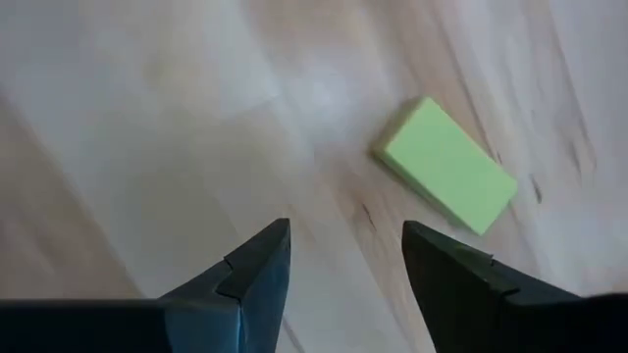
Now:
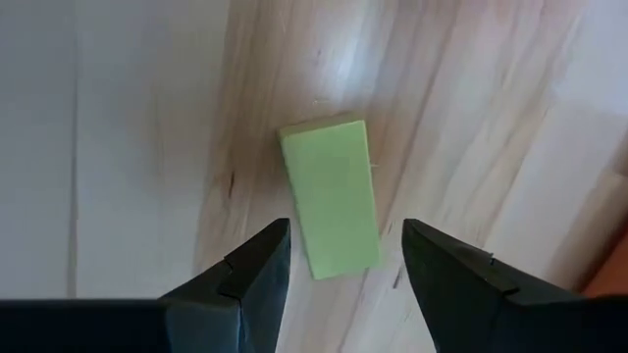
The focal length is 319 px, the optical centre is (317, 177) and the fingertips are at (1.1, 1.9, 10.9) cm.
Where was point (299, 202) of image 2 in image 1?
[427, 186]
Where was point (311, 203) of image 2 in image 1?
[437, 181]
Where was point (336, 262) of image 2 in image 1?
[483, 212]
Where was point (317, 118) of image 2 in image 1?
[389, 120]
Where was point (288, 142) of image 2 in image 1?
[392, 150]
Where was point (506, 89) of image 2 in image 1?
out of view
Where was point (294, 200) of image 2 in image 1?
[421, 191]
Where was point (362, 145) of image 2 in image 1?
[441, 113]
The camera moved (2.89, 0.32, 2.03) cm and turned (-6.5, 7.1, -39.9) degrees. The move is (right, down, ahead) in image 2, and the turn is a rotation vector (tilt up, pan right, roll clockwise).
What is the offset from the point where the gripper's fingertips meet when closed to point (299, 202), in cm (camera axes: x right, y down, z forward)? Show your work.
Same point in image 1: (427, 186)
Lens distortion: small
With the camera's turn undone = (427, 186) rotated by (6.5, -7.1, 39.9) degrees = (369, 206)
Parallax in x = 369 − 299 = 70 px
Pixels from centre = 369 − 317 = 52 px
Depth = (focal length × move right − pixels from centre × move ahead) ÷ parallax = (319 × 2.89 − 52 × 2.03) ÷ 70 = (921.91 − 105.56) ÷ 70 = 816.35 ÷ 70 = 11.7 cm
Right of the camera = (x − centre x) × depth ÷ focal length = (299 − 317) × 11.7 ÷ 319 = -0.7 cm
Down from the camera = (y − centre y) × depth ÷ focal length = (202 − 177) × 11.7 ÷ 319 = 0.9 cm
From the fingertips = (right, down, depth) − fingertips = (-0.7, 0.9, 11.7) − (1.1, 1.9, 10.9) = (-1.8, -1.0, 0.8) cm
Would closing now pinch that exact spot? maybe
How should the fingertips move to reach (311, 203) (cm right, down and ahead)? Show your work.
Same point in image 1: (437, 181)
Lens distortion: small
With the camera's turn undone = (437, 181) rotated by (6.5, -7.1, 39.9) degrees = (379, 208)
Parallax in x = 379 − 311 = 68 px
Pixels from centre = 379 − 317 = 62 px
Depth = (focal length × move right − pixels from centre × move ahead) ÷ parallax = (319 × 2.89 − 62 × 2.03) ÷ 68 = (921.91 − 125.86) ÷ 68 = 796.05 ÷ 68 = 11.7 cm
Right of the camera = (x − centre x) × depth ÷ focal length = (311 − 317) × 11.7 ÷ 319 = -0.2 cm
Down from the camera = (y − centre y) × depth ÷ focal length = (203 − 177) × 11.7 ÷ 319 = 1.0 cm
From the fingertips = (right, down, depth) − fingertips = (-0.2, 1.0, 11.7) − (1.1, 1.9, 10.9) = (-1.3, -0.9, 0.8) cm
Would closing now pinch that exact spot? maybe
